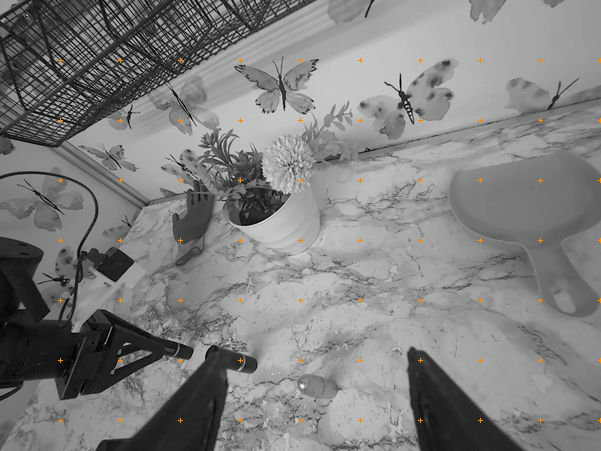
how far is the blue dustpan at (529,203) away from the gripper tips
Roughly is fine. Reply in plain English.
Roughly 0.33 m.
